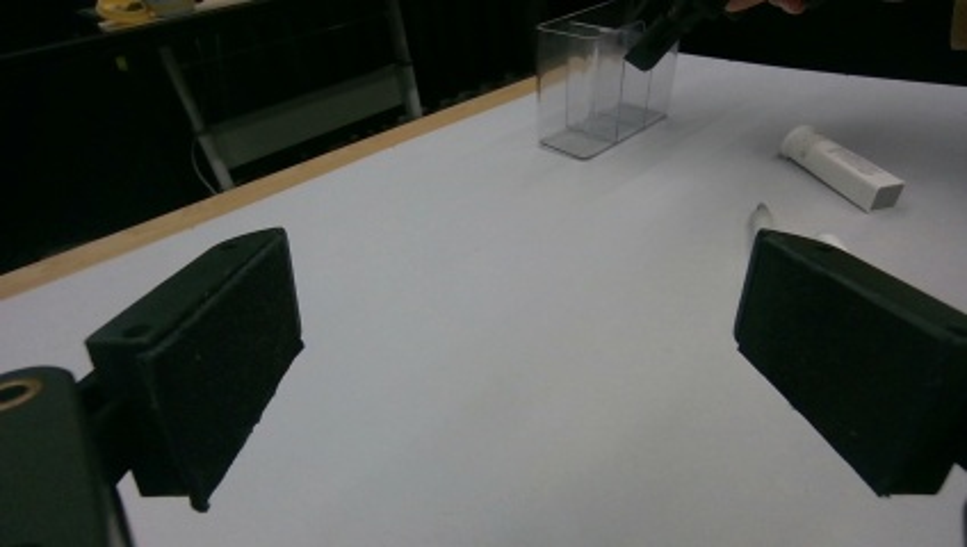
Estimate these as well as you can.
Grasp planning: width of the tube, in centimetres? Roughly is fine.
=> My estimate is 3 centimeters.
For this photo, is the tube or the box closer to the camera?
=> Closer: the tube
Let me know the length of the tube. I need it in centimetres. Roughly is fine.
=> Around 9 centimeters, longest side.
